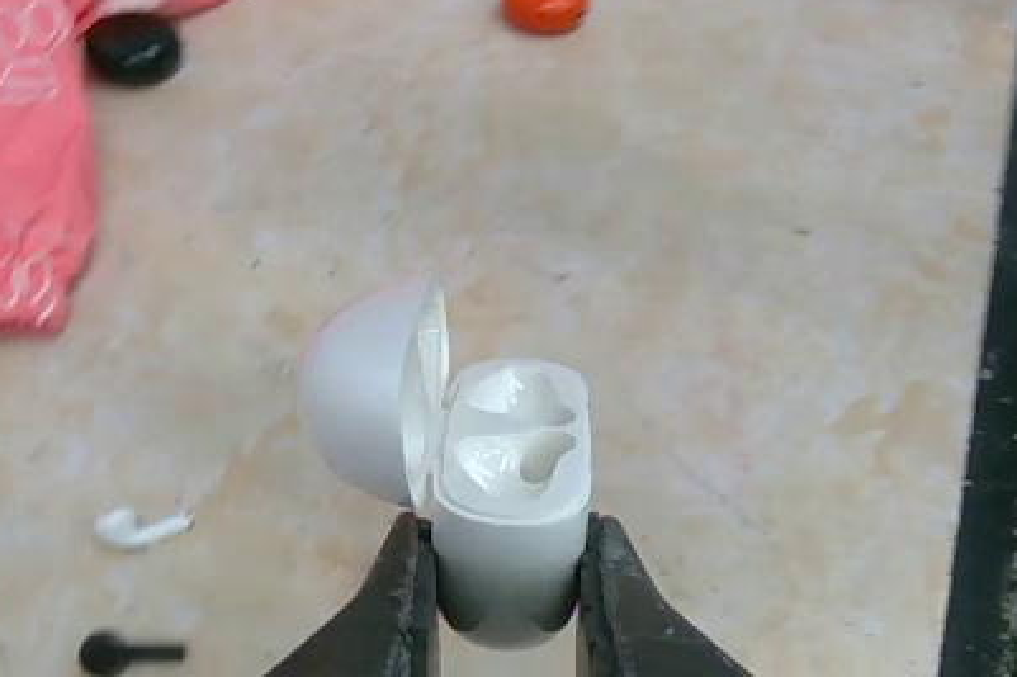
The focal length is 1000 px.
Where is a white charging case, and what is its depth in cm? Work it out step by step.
Location: (485, 452)
Edges: (362, 300), (574, 578)
Size in pixels = √((574 - 362)² + (578 - 300)²) = 350 px
Physical size ≈ 4.7 cm
Distance = focal length × physical size / size in pixels = 1000 × 4.7 / 350 = 13.4 cm
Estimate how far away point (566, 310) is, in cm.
42.3
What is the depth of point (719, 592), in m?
0.35
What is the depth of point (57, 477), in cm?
36.3
